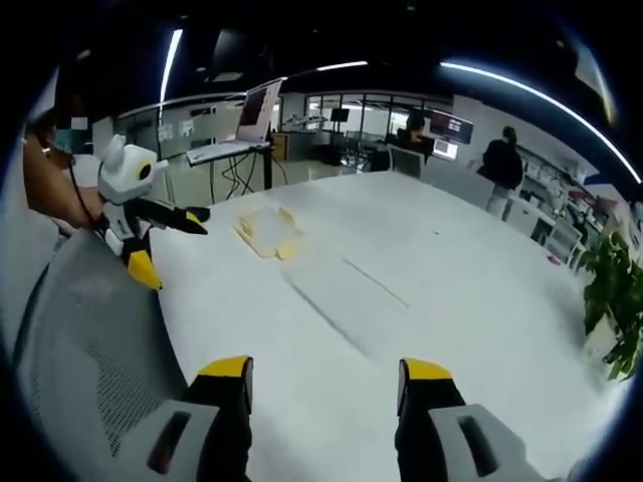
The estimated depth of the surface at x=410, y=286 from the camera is 319 mm.
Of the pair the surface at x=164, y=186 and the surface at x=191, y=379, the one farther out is the surface at x=164, y=186.
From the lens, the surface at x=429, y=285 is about 323 mm away.
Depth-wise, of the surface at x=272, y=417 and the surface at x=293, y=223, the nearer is the surface at x=272, y=417.
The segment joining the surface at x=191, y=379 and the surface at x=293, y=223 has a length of 365 mm.
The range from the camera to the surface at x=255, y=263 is 344 mm.
